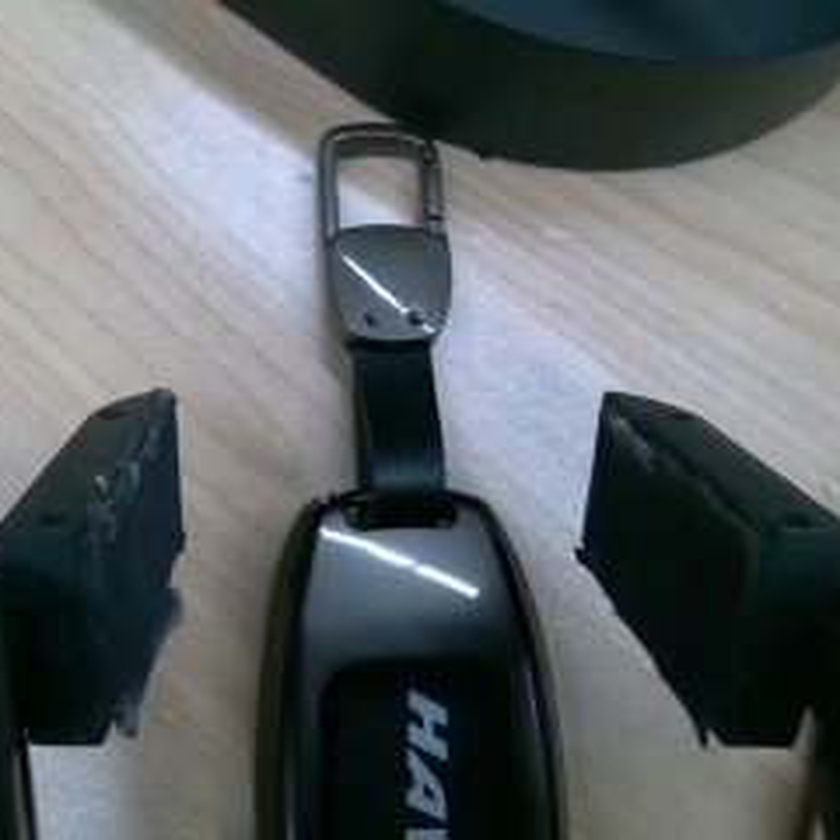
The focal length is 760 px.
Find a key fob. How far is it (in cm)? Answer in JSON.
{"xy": [404, 712], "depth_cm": 9.9}
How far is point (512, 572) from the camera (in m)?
0.11
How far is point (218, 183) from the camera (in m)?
0.13
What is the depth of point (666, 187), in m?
0.14
